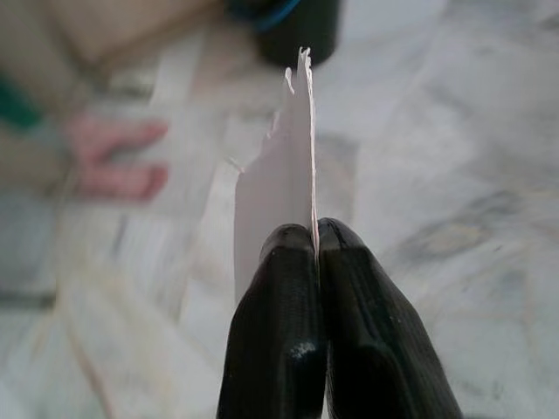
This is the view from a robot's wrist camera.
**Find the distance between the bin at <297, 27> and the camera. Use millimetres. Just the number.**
776

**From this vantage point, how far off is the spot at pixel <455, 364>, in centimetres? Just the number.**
62.5

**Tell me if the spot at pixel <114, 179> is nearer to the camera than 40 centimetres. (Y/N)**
N

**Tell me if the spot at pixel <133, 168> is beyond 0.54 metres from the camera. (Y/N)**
Y

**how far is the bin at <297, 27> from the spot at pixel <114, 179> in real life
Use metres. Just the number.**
0.553

